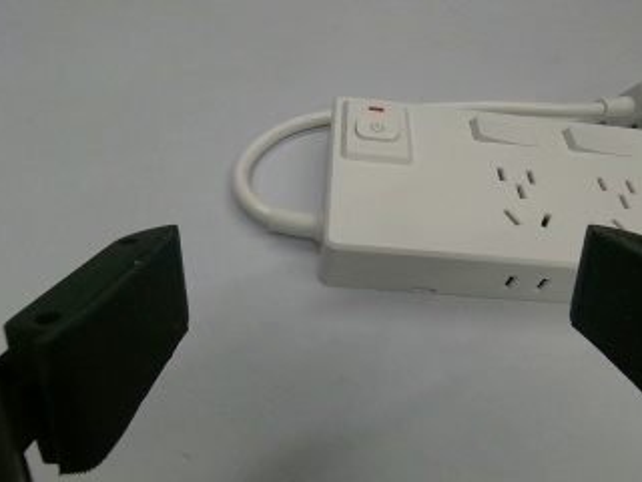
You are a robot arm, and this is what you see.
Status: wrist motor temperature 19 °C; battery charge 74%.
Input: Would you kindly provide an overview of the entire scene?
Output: A white power strip with a power button, outlets and a white cable lies on a plain, pale surface. Two dark gripper fingers extend into view from the left and right edges of the image.
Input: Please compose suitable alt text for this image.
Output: A white power strip on a pale surface, viewed between two dark gripper fingers.
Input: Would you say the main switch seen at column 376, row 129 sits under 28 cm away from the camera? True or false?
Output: True.
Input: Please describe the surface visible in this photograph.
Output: The surface is plain, smooth and pale grey or white.
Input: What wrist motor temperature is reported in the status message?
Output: The reported wrist motor temperature is 19 °C.
